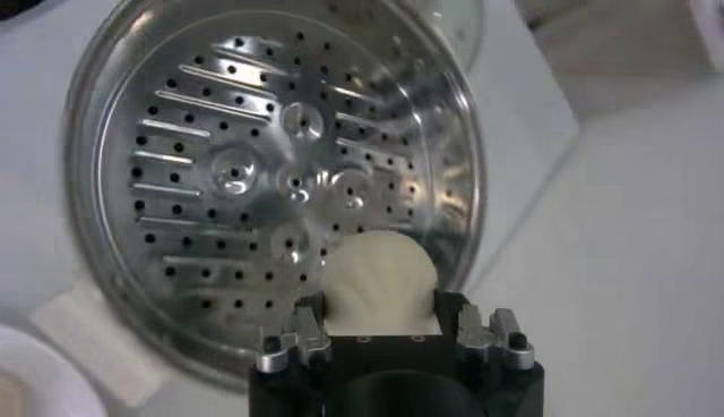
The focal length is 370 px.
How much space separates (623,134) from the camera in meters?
0.66

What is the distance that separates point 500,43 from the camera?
0.64 meters

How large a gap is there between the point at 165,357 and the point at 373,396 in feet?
0.51

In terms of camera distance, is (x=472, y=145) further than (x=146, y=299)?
Yes

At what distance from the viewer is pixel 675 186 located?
1.699 ft

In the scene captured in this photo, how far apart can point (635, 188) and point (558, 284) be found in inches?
7.82

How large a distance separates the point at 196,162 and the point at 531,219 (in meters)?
0.56

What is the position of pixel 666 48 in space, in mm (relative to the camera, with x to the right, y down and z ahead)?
(631, -348, 771)

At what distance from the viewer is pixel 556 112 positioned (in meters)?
0.70

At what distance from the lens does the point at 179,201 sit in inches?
10.92

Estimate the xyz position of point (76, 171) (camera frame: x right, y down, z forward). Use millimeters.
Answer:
(-160, -24, 205)

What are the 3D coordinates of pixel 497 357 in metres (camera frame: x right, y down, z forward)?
(0.056, 0.060, 0.156)

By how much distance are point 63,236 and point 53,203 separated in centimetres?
3.3

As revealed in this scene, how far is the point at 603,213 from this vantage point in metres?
0.56

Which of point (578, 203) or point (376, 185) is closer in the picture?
point (376, 185)

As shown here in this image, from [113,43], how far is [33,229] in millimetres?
256

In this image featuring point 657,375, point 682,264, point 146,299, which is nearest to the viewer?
point 146,299

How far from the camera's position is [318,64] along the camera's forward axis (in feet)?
1.07

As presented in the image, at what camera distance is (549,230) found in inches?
23.94

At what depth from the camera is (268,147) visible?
0.31 meters

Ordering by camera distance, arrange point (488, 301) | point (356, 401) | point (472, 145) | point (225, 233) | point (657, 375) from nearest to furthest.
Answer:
point (356, 401) → point (225, 233) → point (472, 145) → point (657, 375) → point (488, 301)

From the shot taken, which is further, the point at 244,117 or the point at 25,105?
the point at 25,105

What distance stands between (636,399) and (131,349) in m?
0.45
